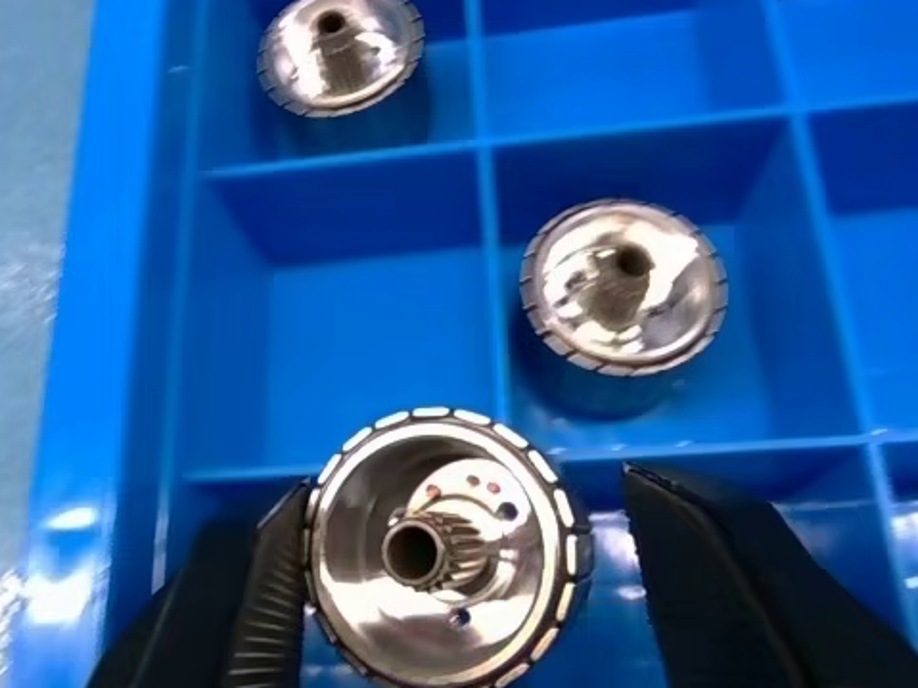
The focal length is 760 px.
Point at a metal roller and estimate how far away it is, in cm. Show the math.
Location: (445, 537)
Edges: (339, 452), (541, 654)
Apparent size = √((541 − 339)² + (654 − 452)²) = 286 px
Physical size ≈ 3.8 cm
Depth = focal length × physical size ÷ apparent size = 760 × 3.8 ÷ 286 = 10.1 cm
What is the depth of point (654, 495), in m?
0.097
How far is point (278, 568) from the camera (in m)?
0.093
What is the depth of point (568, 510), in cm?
10.3
